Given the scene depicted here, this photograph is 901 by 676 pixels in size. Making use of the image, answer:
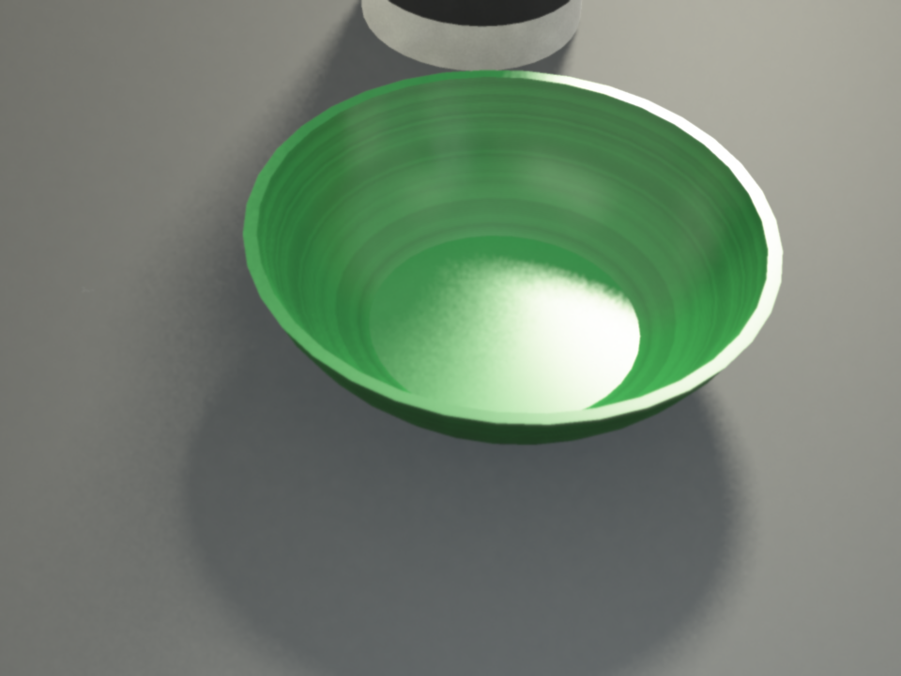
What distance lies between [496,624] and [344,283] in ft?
0.323

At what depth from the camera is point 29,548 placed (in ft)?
1.173

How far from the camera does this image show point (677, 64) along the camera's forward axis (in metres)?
0.493

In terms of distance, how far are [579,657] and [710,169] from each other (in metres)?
0.128

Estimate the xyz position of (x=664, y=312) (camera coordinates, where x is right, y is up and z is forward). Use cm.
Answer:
(5.1, 0.6, 40.6)

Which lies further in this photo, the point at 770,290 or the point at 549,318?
the point at 549,318

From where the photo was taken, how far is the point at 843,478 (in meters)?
0.382

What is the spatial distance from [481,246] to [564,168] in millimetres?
29

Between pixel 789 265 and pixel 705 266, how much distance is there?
3.8cm

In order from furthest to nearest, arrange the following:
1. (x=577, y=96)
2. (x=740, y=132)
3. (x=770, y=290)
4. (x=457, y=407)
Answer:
(x=740, y=132)
(x=577, y=96)
(x=770, y=290)
(x=457, y=407)

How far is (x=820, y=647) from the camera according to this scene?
34.8cm

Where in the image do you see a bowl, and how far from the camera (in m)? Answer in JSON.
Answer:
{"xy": [511, 253], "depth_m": 0.425}

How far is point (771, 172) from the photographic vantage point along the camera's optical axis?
1.507 feet

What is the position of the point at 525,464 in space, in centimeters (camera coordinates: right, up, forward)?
(1.7, -2.8, 38.0)

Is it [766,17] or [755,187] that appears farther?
[766,17]

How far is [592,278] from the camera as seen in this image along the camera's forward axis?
420 mm

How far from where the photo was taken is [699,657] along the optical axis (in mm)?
345

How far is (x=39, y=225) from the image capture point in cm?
43.0
